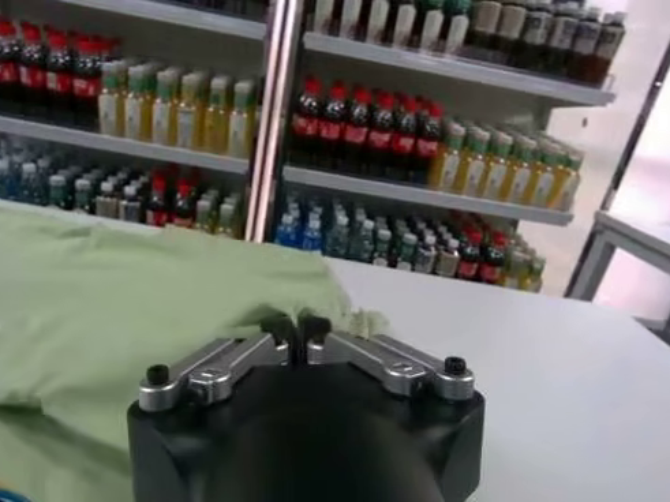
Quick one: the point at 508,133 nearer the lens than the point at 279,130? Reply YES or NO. NO
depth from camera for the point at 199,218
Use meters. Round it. 1.3 meters
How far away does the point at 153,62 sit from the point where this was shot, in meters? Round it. 1.4 meters
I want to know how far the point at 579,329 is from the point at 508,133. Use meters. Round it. 1.0 meters
